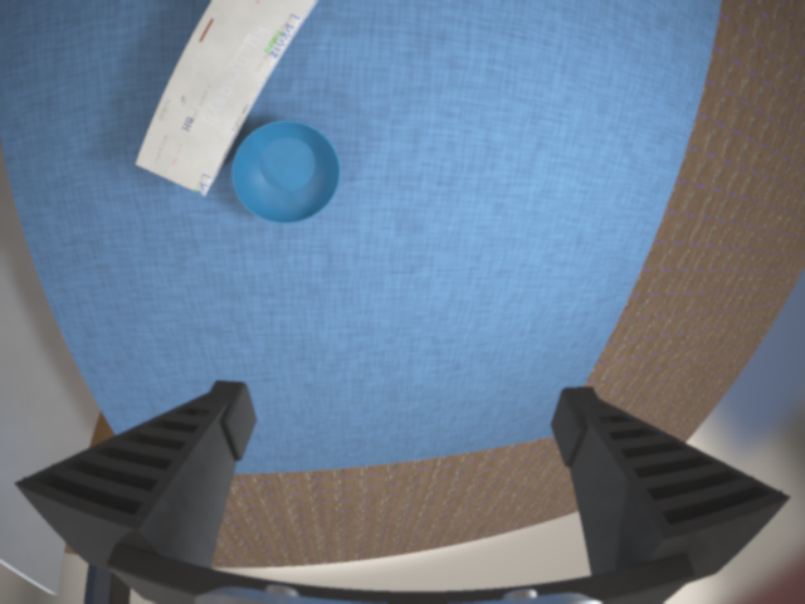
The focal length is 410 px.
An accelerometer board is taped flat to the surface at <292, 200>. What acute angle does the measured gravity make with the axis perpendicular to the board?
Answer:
around 41 deg
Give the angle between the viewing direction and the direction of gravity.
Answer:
around 39 deg
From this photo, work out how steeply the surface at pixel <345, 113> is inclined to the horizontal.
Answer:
around 0 deg
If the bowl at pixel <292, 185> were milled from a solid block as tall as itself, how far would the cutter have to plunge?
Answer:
around 35 mm
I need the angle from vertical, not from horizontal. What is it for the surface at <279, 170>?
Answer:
around 90 deg
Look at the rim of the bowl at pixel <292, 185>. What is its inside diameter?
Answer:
around 117 mm
